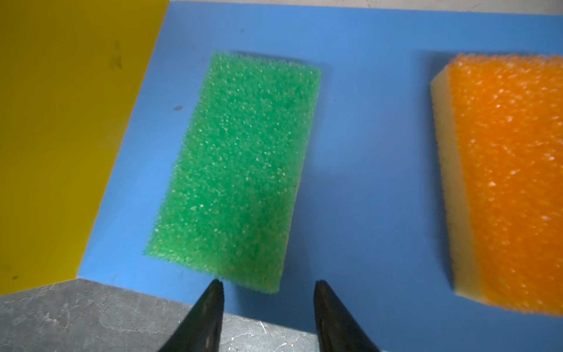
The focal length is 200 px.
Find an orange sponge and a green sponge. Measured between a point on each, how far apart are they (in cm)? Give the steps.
Orange sponge: at (497, 97), depth ≈ 10.1 cm
Green sponge: at (223, 224), depth ≈ 9.9 cm
Offset across the image ≈ 15.2 cm
Depth offset = 10.1 − 9.9 = 0.2 cm
Straight-line distance = √(offset across the image² + depth offset²) = √(15.2² + 0.2²) = 15.2 cm
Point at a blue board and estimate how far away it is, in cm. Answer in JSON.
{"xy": [368, 238], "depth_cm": 10.8}
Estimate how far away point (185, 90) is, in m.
0.142
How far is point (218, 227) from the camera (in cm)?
9.9
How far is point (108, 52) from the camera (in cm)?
11.9
